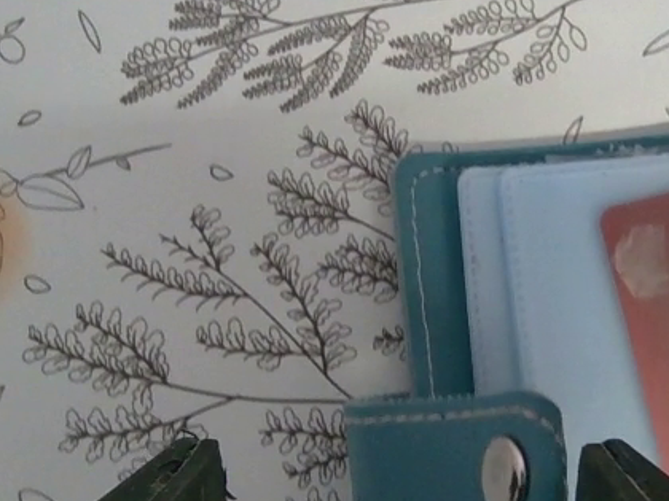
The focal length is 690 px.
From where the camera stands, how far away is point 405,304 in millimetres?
123

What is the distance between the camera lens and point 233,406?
123 millimetres

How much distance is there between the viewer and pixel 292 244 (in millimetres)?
125

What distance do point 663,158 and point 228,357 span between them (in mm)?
84

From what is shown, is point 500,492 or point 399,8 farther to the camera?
point 399,8

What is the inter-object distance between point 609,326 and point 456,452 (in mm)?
39

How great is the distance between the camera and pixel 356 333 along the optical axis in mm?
123

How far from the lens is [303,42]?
12.8 cm

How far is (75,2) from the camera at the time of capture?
0.13 m

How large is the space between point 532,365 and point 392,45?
63 millimetres

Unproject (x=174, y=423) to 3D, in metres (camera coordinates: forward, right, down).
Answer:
(0.123, -0.027, 0.030)

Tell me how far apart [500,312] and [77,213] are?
0.08 metres

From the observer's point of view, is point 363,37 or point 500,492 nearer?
point 500,492

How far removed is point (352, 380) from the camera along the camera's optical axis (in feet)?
0.40

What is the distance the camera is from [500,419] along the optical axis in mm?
91

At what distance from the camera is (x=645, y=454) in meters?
0.12

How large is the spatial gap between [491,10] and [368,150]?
0.04 meters

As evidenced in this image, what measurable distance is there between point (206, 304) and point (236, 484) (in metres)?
0.03

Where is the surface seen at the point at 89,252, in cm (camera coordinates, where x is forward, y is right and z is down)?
(12.6, -4.3, 0.0)

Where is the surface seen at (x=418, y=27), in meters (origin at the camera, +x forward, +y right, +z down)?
(0.127, 0.016, -0.042)

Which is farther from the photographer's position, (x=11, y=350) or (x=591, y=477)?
(x=11, y=350)
